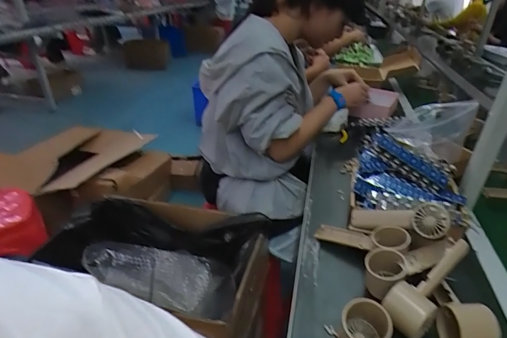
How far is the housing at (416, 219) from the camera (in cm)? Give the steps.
Edge pixels: (353, 209), (451, 225)
True size ≈ 16.7 cm
Apparent size = √((451 - 353)² + (225 - 209)²) = 99 px
Focal length ≈ 330 px
Depth = focal length · true size / apparent size = 330 · 16.7 / 99 = 55.7 cm
